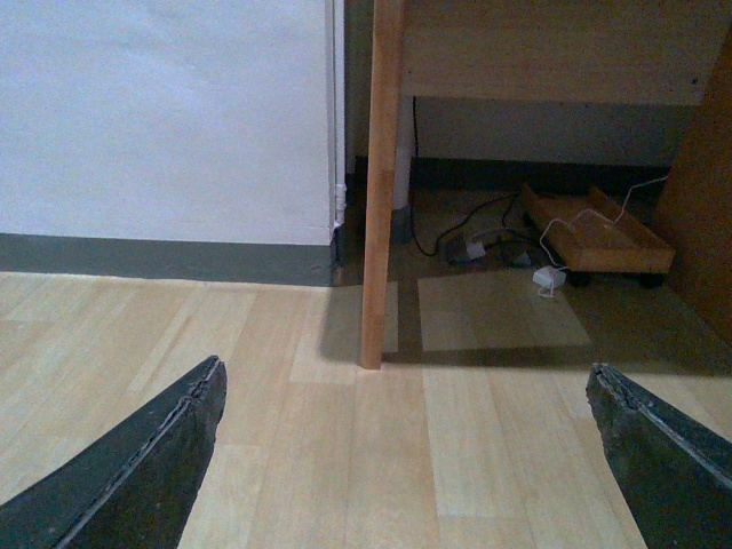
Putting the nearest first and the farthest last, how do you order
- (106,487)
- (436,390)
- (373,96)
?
1. (106,487)
2. (373,96)
3. (436,390)

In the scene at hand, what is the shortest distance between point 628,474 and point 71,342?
1.060 m

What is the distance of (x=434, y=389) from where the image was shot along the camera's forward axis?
83.1 centimetres

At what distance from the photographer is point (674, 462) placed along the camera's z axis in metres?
0.076

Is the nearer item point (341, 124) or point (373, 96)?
point (373, 96)

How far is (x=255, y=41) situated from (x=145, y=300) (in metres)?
0.616

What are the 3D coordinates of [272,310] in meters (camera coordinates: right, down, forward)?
(-0.209, 0.067, 1.032)

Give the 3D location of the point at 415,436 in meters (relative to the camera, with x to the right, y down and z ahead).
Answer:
(0.082, 0.252, 0.740)

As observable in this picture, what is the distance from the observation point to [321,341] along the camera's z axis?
37.17 inches

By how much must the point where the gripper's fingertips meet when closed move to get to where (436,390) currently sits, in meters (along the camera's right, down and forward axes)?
(0.120, 0.178, 0.727)

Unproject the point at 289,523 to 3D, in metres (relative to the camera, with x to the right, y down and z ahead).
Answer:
(-0.102, 0.327, 0.613)

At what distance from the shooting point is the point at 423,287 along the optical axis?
3.693ft

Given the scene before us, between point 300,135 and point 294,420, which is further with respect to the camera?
point 300,135

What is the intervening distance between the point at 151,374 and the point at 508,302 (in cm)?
78.6

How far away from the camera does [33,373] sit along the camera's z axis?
84.7 cm

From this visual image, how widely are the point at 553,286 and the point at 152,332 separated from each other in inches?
36.90

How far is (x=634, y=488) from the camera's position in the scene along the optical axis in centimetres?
8.6

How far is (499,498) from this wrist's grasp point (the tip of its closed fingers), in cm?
64.2

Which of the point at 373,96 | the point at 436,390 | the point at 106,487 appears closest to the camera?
the point at 106,487

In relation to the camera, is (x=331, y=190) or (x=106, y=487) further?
(x=331, y=190)

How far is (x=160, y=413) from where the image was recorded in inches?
3.08

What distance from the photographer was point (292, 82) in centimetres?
88.9

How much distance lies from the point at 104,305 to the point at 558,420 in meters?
0.974

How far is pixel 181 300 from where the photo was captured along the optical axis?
1061 mm

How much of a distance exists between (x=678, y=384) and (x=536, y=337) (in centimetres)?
26.7

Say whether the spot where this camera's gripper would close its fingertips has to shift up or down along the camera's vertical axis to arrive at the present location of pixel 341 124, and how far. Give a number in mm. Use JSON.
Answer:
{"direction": "up", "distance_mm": 345}

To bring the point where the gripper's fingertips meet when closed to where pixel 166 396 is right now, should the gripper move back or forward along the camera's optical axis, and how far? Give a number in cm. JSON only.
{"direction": "back", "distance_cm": 2.0}
